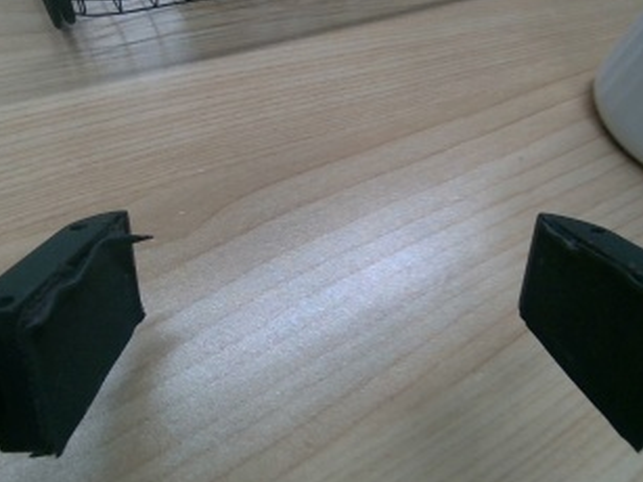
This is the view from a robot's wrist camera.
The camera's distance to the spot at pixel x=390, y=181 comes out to 153 millimeters.
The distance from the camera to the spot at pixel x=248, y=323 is 119 millimeters.
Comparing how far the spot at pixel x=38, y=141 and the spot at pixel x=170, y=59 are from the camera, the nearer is the spot at pixel x=38, y=141.
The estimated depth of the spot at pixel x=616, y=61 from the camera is 180 millimeters.
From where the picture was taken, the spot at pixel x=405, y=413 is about 115 millimeters away.
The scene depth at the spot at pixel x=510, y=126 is 178 millimeters.
